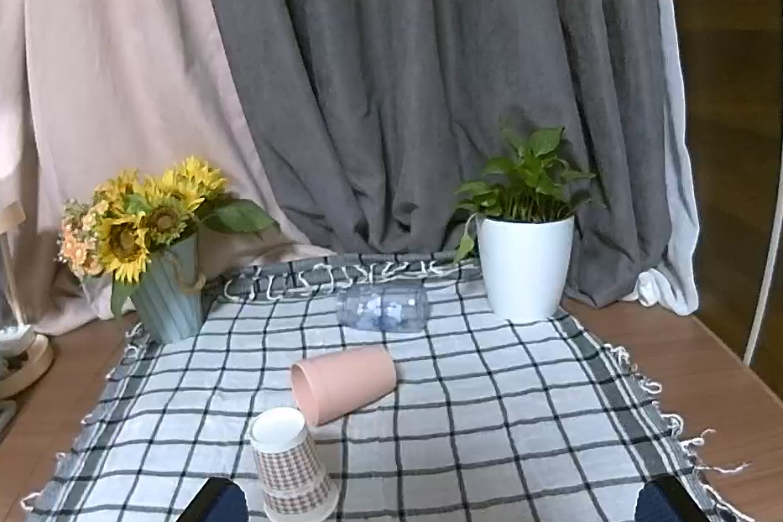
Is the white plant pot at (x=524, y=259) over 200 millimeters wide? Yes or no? no
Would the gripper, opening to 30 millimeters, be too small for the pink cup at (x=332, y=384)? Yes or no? yes
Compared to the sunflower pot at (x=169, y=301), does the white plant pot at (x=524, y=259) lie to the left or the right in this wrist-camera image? right
